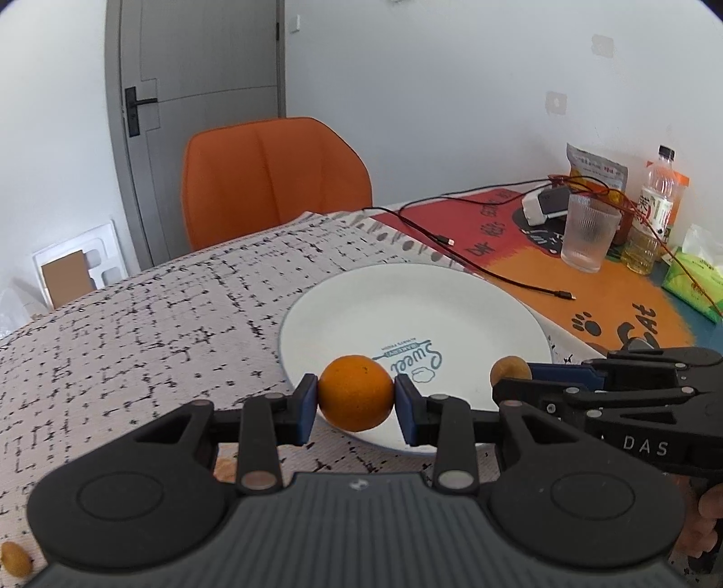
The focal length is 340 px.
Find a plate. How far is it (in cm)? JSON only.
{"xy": [438, 325], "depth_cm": 29.8}
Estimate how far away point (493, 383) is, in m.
0.181
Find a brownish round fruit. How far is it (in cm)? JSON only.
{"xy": [355, 386], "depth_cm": 13.3}
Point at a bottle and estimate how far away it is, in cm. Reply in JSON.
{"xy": [644, 258], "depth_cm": 41.5}
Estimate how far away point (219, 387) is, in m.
0.240
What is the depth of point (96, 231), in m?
1.170
